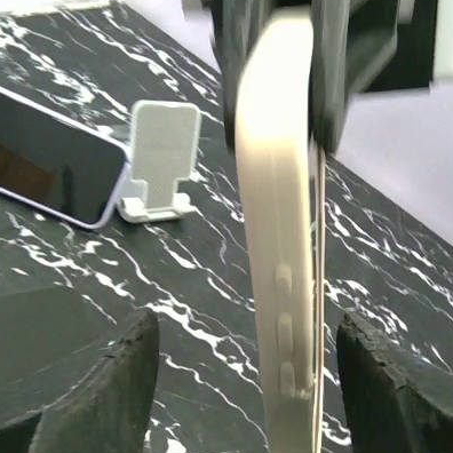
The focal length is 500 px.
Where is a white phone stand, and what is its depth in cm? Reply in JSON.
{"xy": [164, 140], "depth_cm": 42.2}
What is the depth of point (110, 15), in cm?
69.0
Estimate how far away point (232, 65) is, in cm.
10.9
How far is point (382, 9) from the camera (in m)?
0.154
